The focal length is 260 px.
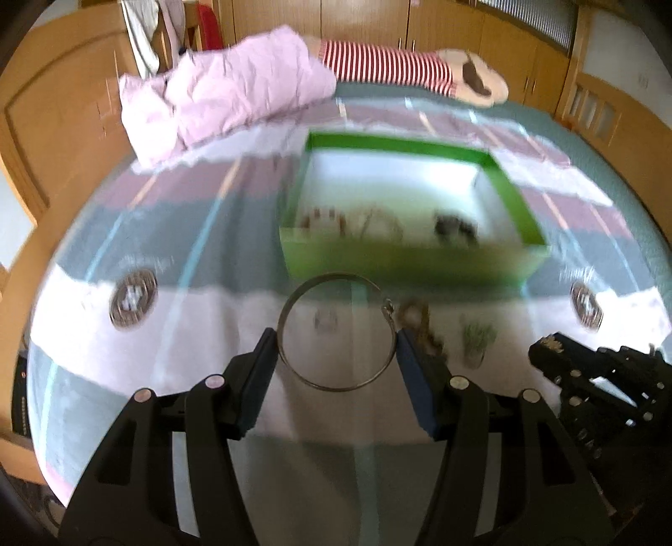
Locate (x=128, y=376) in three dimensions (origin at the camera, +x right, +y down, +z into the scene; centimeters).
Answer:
(-21.7, 11.5, 18.7)

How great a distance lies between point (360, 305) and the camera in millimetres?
249

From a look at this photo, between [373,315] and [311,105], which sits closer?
[373,315]

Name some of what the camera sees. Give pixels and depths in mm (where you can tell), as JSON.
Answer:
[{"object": "red-striped plush toy", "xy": [387, 67], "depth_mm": 739}, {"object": "pink quilt", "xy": [219, 93], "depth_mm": 430}, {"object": "green box", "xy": [403, 258], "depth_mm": 224}, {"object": "thin metal bangle", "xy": [294, 368]}, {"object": "bedspread", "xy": [168, 360], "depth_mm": 204}]

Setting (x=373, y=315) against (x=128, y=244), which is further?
(x=128, y=244)

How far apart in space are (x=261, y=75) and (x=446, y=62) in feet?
2.467

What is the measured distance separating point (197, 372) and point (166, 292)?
0.107m

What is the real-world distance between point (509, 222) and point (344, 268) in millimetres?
232

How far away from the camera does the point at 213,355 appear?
0.690 feet

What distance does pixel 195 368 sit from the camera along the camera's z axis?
202mm

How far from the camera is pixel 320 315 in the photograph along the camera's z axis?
0.794 feet

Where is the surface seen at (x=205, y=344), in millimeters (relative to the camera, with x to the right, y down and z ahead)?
(-125, 74, 216)

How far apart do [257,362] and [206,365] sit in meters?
0.157

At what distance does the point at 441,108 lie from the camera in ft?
1.948

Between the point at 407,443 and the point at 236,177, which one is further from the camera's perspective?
the point at 236,177

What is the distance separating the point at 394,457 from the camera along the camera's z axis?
16.3 centimetres

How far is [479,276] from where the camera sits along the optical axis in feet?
0.797

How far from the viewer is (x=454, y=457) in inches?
1.74
